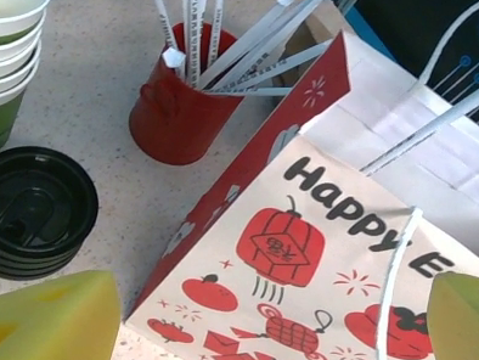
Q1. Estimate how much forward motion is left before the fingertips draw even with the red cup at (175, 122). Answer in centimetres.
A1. 32.1 centimetres

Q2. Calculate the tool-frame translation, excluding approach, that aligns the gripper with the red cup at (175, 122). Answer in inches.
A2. left: 3.6 inches and down: 5.0 inches

